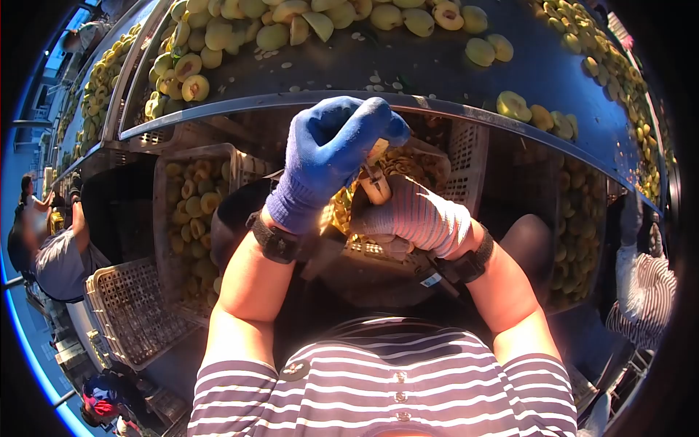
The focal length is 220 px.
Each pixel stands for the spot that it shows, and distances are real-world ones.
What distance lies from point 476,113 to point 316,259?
29.6 cm

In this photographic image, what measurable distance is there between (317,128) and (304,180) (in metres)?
0.043

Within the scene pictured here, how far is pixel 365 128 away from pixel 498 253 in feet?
0.697

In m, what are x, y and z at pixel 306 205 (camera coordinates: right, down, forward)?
(-0.032, -0.014, 0.206)

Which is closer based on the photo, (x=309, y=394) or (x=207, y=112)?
(x=309, y=394)

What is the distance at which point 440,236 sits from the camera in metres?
0.217

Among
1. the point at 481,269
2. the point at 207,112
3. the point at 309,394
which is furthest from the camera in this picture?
the point at 207,112

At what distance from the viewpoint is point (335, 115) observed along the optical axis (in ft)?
0.526

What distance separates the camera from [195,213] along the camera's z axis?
55.3 centimetres

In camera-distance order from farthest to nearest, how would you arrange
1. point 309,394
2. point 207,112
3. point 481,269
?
1. point 207,112
2. point 481,269
3. point 309,394

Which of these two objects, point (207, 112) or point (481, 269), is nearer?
point (481, 269)

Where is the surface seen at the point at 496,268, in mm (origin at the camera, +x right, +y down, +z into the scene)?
(181, 56, 212)

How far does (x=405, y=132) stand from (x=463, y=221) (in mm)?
112

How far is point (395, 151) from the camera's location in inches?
25.22

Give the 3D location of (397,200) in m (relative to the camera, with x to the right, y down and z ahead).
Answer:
(0.055, -0.020, 0.216)

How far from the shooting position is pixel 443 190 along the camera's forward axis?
0.635m

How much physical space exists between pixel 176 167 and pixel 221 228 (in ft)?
1.657

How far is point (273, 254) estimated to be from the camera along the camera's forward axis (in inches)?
8.67

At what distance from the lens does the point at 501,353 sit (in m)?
0.196

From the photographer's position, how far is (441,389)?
0.502ft

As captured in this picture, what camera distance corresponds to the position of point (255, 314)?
0.241m

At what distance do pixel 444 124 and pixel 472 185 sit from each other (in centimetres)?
31.2

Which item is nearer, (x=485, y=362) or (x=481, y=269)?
(x=485, y=362)
